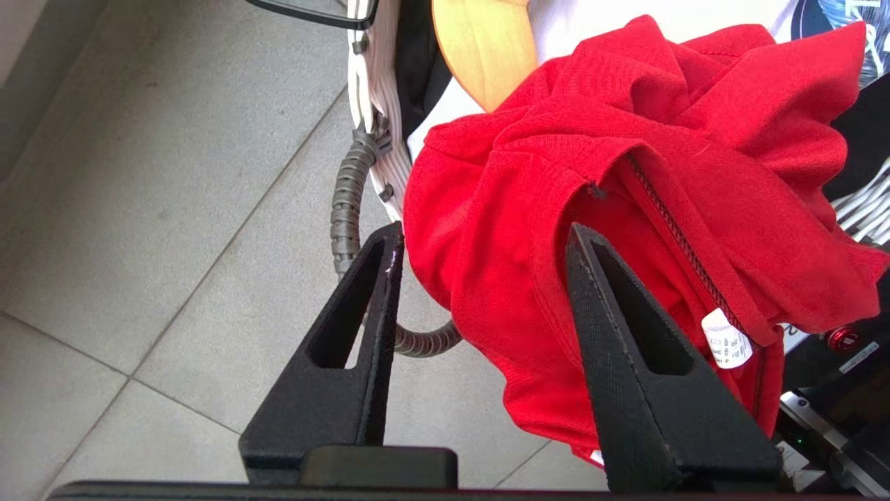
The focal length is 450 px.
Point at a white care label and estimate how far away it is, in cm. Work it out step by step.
Pixel: (727, 339)
Opposite edges: (709, 344), (741, 332)
Apparent span = √((741 − 709)² + (344 − 332)²) = 34 px
Real span ≈ 1.2 cm
Distance = focal length × real span ÷ apparent span = 450 × 1.2 ÷ 34 = 15.9 cm
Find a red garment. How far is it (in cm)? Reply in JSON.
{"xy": [681, 124], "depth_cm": 18.0}
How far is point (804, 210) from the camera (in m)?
0.165
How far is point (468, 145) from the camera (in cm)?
18.2
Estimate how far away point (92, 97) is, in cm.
49.9
